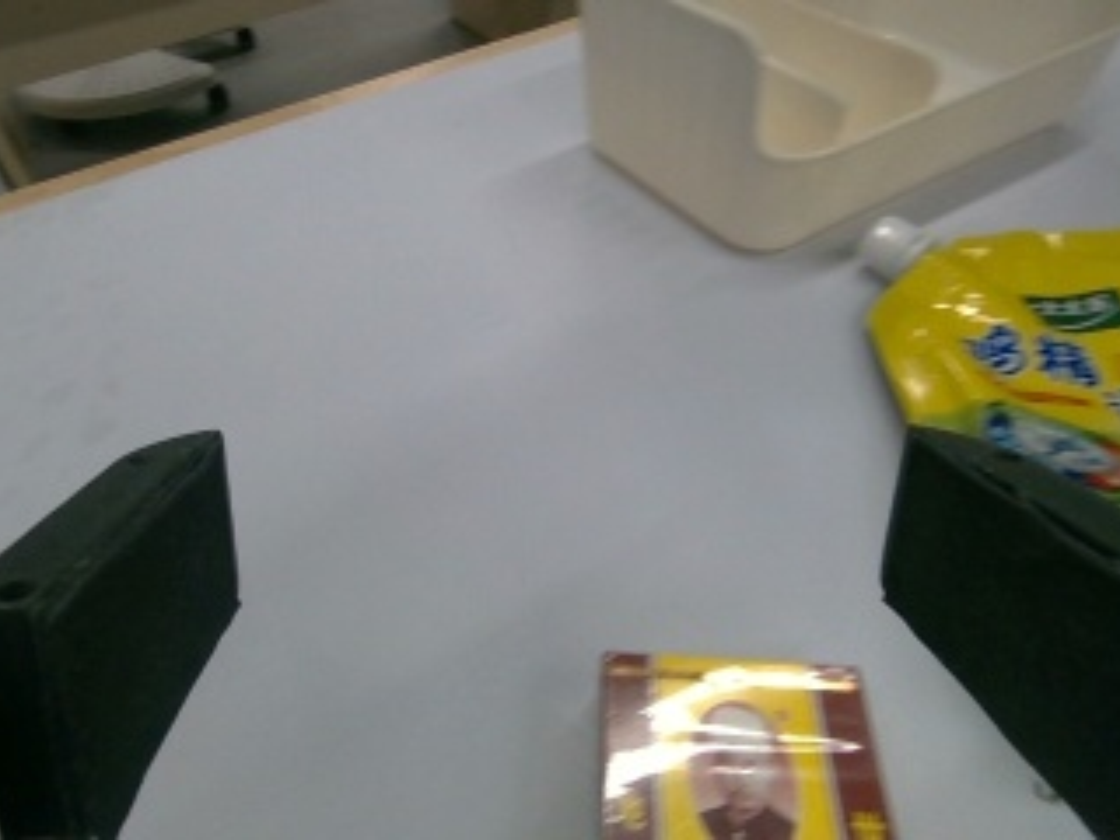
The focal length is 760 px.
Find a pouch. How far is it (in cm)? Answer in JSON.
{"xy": [1069, 351], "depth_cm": 25.6}
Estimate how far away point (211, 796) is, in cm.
18.6
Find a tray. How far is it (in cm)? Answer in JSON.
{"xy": [719, 106], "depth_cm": 27.9}
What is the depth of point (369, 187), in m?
0.370
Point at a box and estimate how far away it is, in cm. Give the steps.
Pixel: (743, 750)
Edge pixels: (600, 745), (873, 745)
Apparent span = 873 - 600 = 273 px
True span ~ 5.8 cm
Depth = focal length * true span / apparent span = 760 * 5.8 / 273 = 16.1 cm
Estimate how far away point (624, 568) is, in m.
0.222
